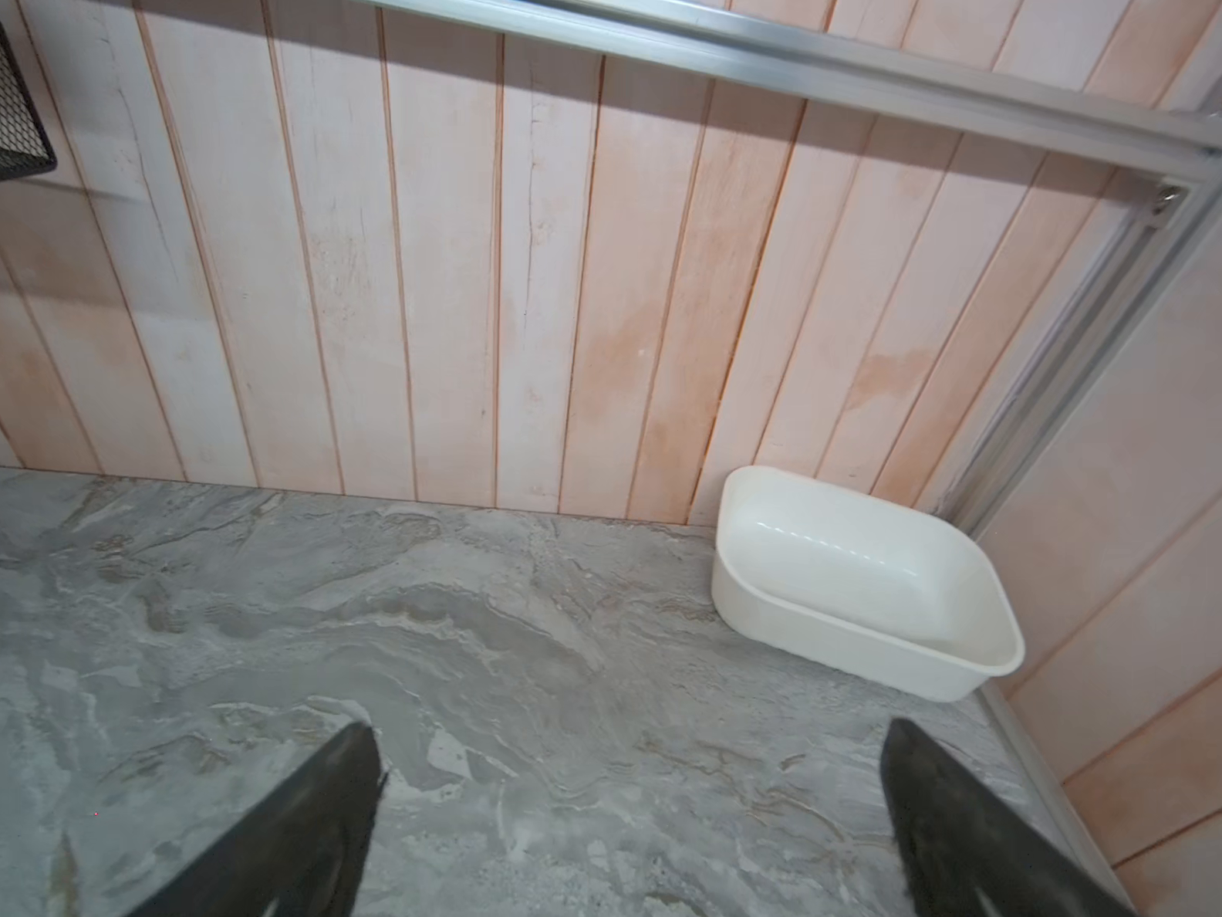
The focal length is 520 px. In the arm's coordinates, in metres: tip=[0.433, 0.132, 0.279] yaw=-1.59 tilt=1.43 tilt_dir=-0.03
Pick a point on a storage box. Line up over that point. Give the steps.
Storage box: at (843, 641)
Where the gripper would land: below the image
Gap right in the image ≈ 0.196 m
Gap up in the image ≈ 0.215 m
Image right, in the arm's axes = (cos(yaw), sin(yaw)) = (cos(-1.59), sin(-1.59)) = (-0.019, -1.000)
Image up, in the arm's axes = (-sin(yaw), cos(yaw)) = (1.000, -0.019)
Move = gap right * image right + gap up * image up = 0.196 * (-0.019, -1.000) + 0.215 * (1.000, -0.019) = (0.211, -0.200) m
Goal = tip + move = (0.433, 0.132) + (0.211, -0.200) = (0.644, -0.068) m
Length of the move = sqrt(0.211^2 + (-0.200)^2) = 0.291 m
Lined up before moving (within 0.02 m)? 0.291 >= 0.02, so no
